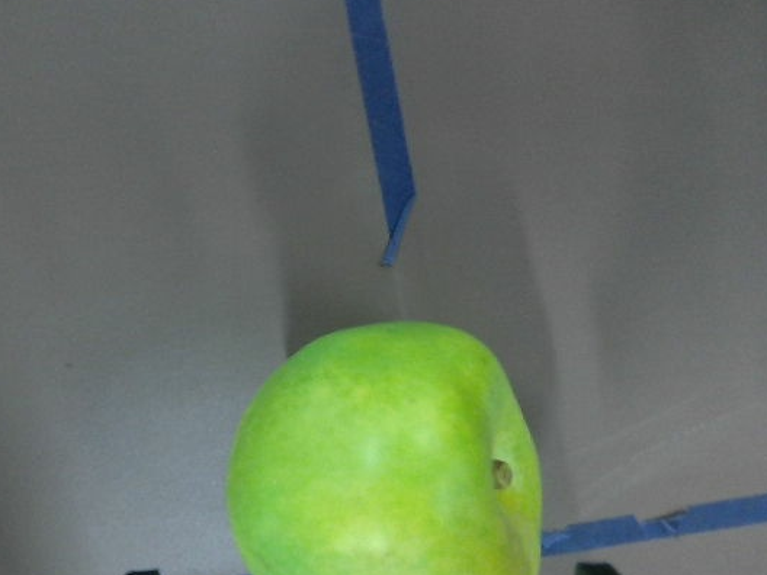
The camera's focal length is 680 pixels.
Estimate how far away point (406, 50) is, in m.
0.189
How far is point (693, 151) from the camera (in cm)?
18.9
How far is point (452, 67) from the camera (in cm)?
18.9
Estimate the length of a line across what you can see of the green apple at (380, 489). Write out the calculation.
Physical size ≈ 7.6 cm
Endpoints: (228, 489), (539, 489)
Apparent size = 539 − 228 = 311 px
